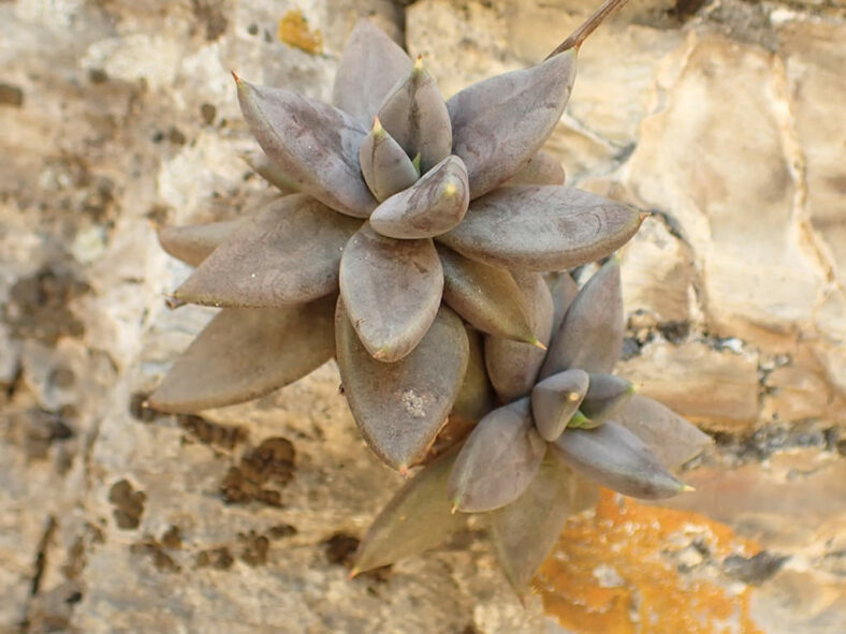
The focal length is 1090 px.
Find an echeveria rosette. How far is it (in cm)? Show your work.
Position in the image: (391, 235)
Edges: (155, 407), (571, 85)
Size in pixels = sqrt((571 - 155)**2 + (407 - 85)**2) = 526 px
Actual size ~ 8.3 cm
Depth = focal length * actual size / size in pixels = 1090 * 8.3 / 526 = 17.2 cm
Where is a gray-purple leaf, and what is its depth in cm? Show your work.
Position in the image: (542, 229)
Edges: (441, 237), (639, 222)
Size in pixels = sqrt((639 - 441)**2 + (237 - 222)**2) = 199 px
Actual size ~ 3.1 cm
Depth = focal length * actual size / size in pixels = 1090 * 3.1 / 199 = 17.0 cm
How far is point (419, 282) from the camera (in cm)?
16.6
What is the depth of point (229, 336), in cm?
19.1
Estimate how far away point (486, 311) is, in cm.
17.4
